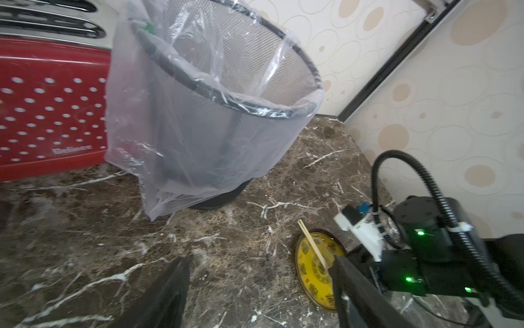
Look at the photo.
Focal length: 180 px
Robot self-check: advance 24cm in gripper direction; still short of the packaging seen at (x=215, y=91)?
no

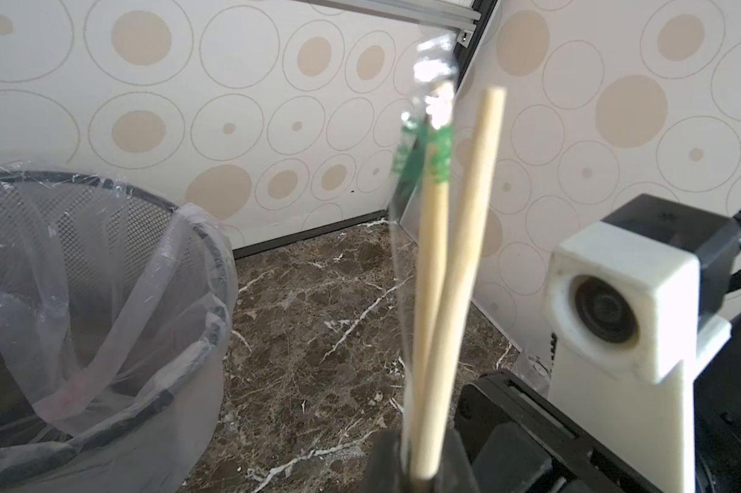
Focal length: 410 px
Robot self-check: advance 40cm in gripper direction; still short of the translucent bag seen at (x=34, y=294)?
no

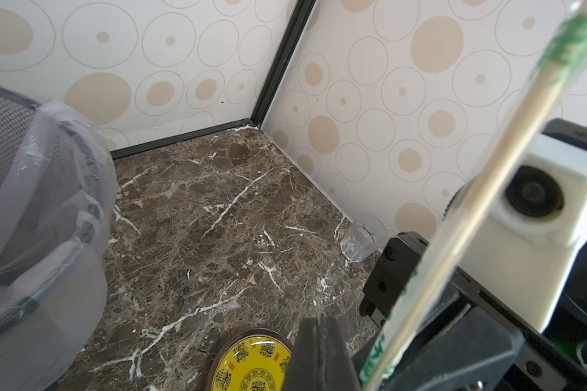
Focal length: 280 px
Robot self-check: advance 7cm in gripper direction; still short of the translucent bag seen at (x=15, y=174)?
yes

